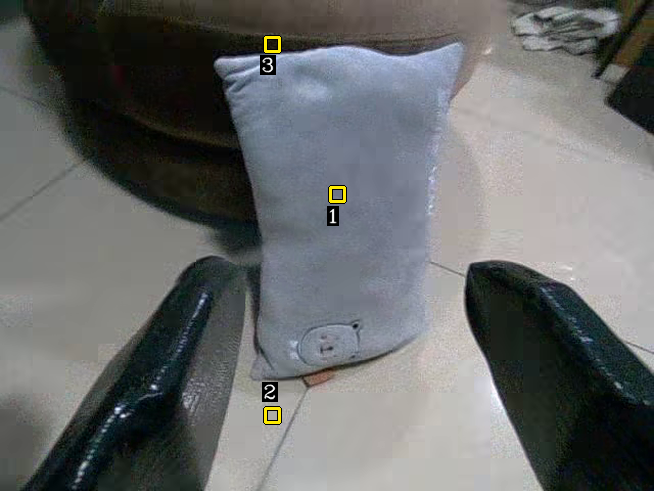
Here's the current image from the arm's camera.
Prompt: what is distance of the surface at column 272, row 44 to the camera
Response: The depth of the surface at column 272, row 44 is 43.1 cm.

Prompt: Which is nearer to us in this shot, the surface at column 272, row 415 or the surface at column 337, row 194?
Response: Comparing how far the surface at column 272, row 415 and the surface at column 337, row 194 are from the camera, the nearer is the surface at column 337, row 194.

